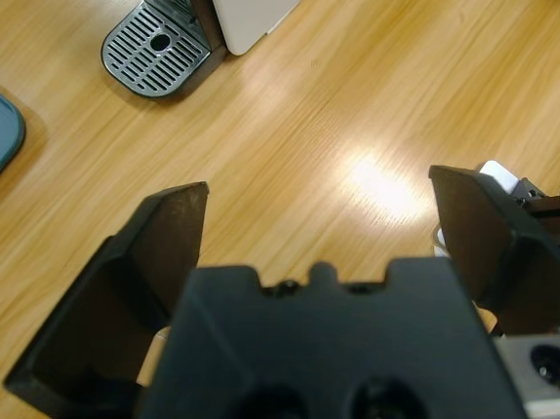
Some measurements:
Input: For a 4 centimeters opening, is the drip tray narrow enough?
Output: no
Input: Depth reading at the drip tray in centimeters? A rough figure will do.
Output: 27 centimeters
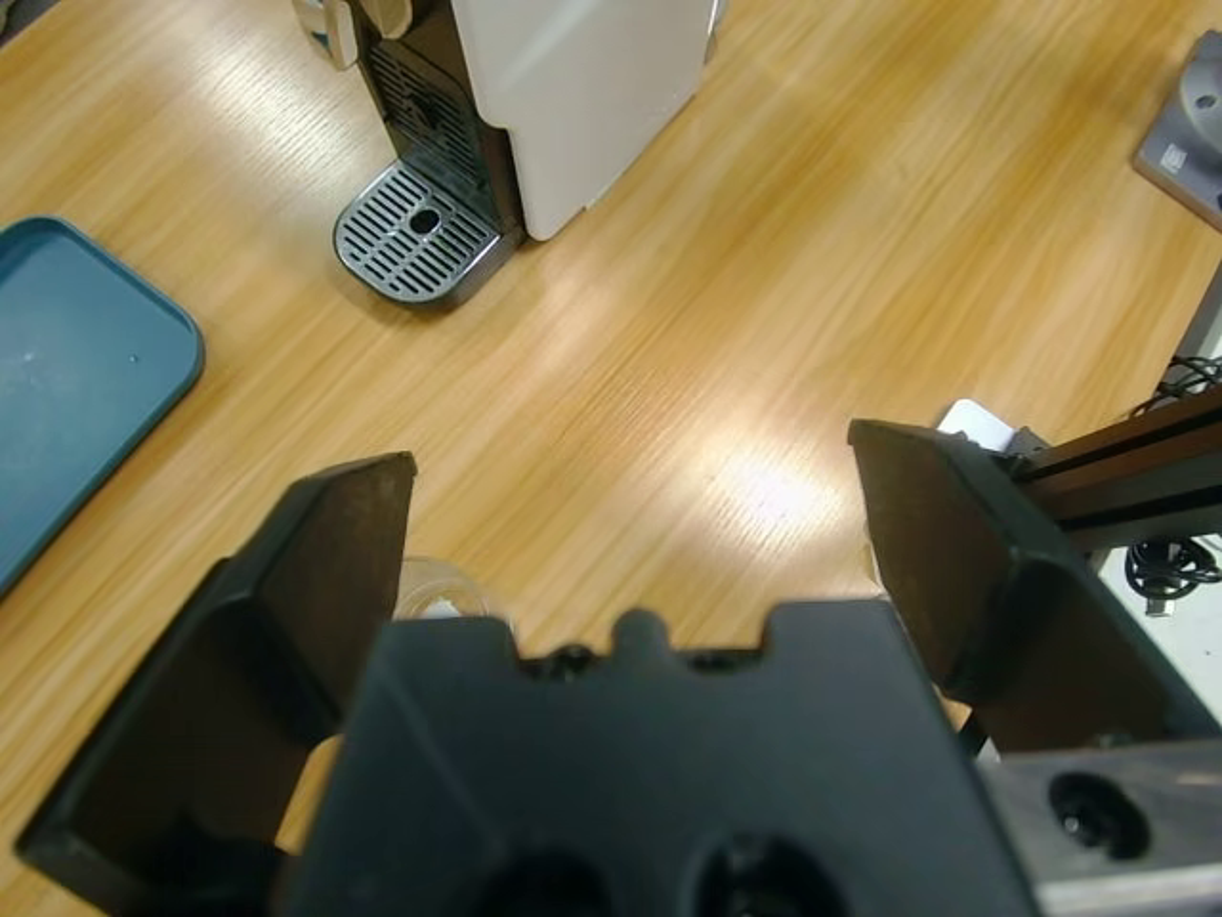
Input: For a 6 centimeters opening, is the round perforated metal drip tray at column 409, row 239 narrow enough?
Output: no
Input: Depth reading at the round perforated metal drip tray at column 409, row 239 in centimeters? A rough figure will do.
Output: 34 centimeters
